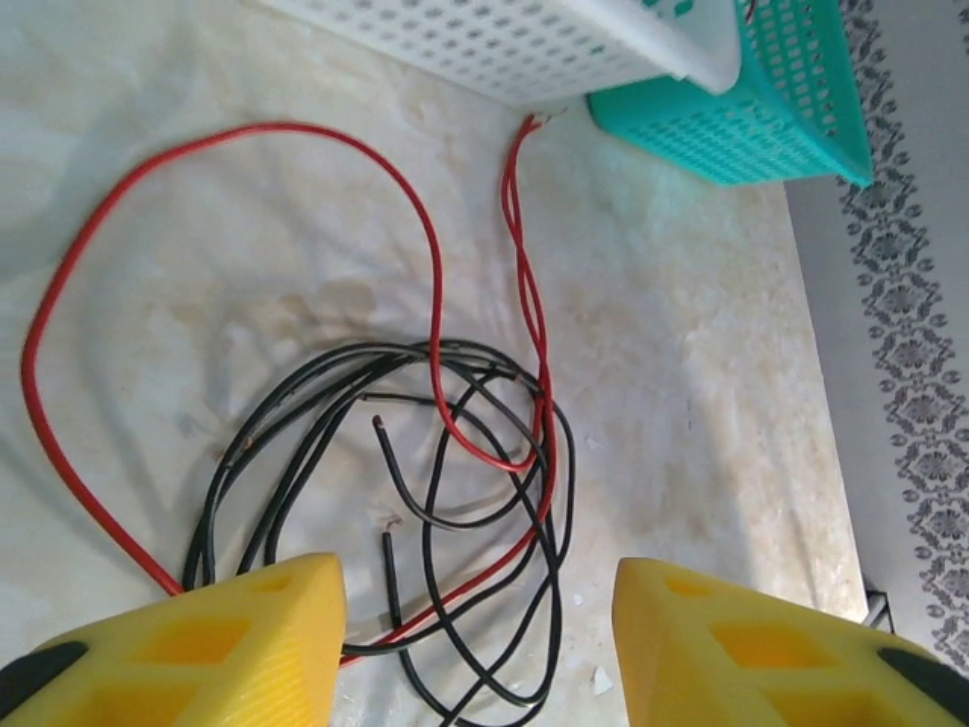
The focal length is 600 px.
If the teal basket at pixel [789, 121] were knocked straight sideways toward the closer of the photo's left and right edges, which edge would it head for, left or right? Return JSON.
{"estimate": "right"}
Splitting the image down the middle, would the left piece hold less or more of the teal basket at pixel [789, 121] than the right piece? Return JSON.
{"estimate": "less"}
